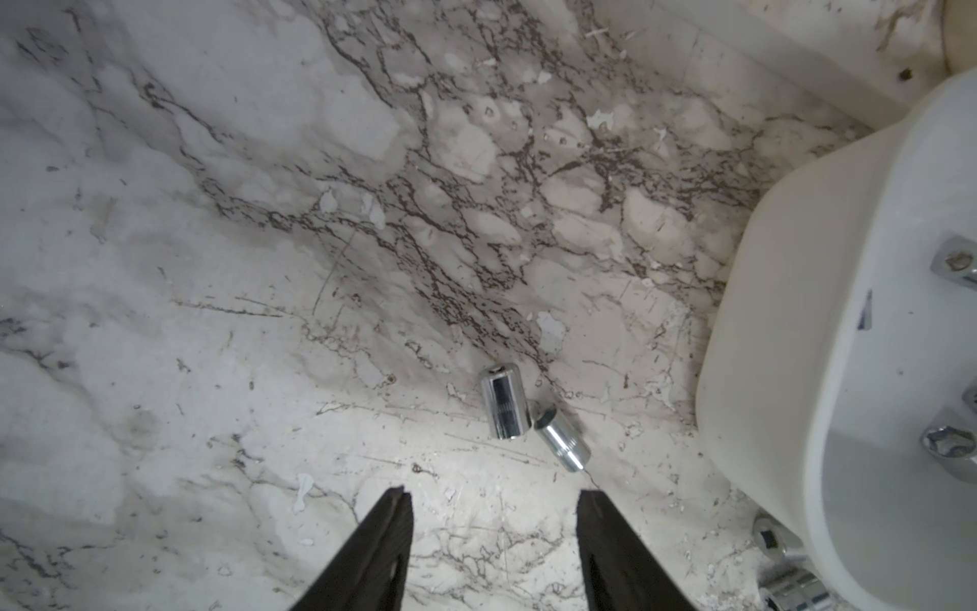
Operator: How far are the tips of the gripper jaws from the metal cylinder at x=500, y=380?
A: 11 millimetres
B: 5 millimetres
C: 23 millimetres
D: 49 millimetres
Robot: D: 49 millimetres
